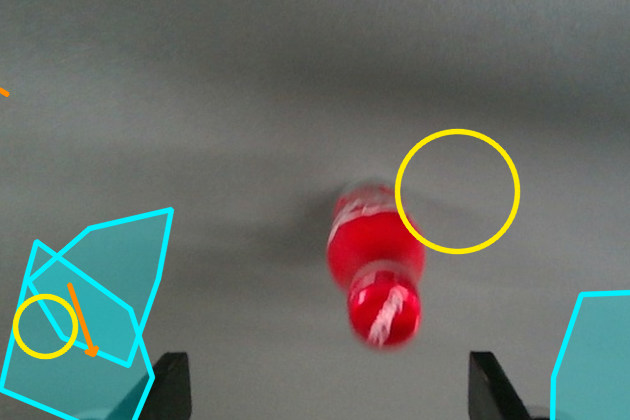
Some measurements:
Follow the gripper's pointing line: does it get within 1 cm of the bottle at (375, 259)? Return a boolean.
False
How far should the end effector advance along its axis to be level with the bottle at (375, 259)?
The axial distance from the jaws to the bottle at (375, 259) is 5.2 cm.
